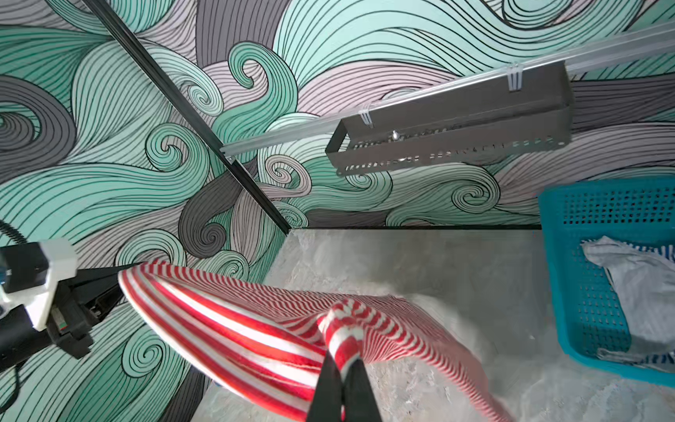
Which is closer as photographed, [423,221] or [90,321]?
[90,321]

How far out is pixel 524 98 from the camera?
1.483 ft

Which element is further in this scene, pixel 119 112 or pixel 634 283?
pixel 119 112

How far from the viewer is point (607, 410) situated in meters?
0.41

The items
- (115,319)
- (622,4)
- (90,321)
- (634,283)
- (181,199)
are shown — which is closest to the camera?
(90,321)

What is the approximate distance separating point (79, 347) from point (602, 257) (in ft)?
2.85

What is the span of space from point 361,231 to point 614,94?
0.66 metres

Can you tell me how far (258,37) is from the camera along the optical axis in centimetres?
58.0

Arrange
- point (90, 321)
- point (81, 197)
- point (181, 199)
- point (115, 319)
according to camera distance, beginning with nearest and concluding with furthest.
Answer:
point (90, 321), point (81, 197), point (115, 319), point (181, 199)

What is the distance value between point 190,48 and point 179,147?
265mm

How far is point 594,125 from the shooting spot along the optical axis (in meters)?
0.48

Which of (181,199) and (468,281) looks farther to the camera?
(181,199)

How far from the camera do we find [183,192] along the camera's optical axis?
2.638ft

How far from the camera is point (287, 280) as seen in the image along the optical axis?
924mm

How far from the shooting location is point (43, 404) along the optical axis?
55.6 cm

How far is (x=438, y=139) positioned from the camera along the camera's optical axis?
0.43 m

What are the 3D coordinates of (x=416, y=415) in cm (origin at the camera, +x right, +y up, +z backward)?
(15.7, -37.9, -52.1)

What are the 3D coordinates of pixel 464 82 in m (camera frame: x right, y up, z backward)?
(0.233, 0.221, -0.480)

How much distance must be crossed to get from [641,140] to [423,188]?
41.5cm

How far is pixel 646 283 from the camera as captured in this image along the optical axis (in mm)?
472

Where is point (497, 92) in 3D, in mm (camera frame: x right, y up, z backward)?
(282, 195, -461)

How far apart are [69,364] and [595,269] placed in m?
1.13

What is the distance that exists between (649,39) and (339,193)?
692 millimetres
